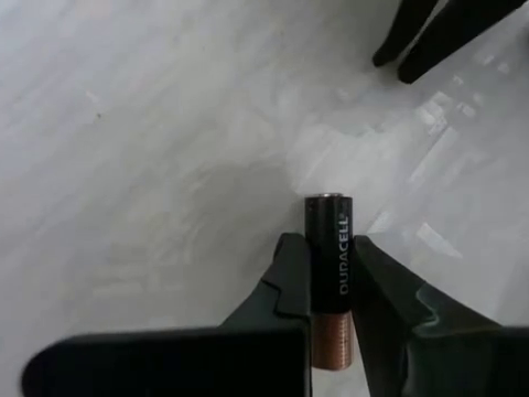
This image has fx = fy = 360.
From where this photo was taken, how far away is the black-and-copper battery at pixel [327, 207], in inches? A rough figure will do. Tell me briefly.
I'd say 4 inches.
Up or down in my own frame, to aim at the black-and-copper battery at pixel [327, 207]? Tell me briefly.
Should be up.
